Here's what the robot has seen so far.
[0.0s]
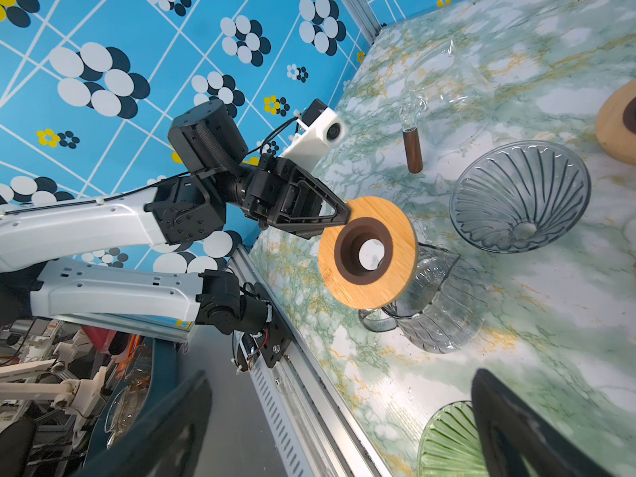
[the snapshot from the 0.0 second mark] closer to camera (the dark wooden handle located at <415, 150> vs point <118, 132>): dark wooden handle located at <415, 150>
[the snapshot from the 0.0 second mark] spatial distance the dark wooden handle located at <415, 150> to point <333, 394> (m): 0.349
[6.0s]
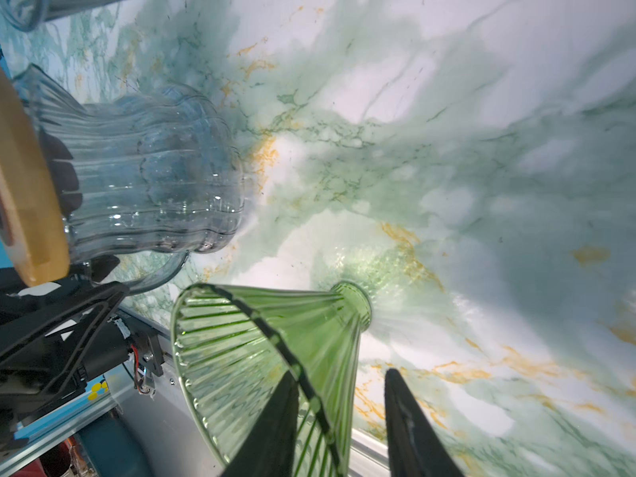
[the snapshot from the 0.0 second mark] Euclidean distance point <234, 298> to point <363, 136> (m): 0.412
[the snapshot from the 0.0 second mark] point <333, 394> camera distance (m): 0.387
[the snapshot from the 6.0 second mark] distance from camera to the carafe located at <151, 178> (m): 0.152
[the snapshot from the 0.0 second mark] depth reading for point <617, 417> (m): 0.187
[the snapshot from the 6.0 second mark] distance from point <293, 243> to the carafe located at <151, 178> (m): 0.086
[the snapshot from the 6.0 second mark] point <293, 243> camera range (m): 0.179
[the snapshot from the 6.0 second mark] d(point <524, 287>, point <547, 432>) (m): 0.065
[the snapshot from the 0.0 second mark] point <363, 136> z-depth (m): 0.582
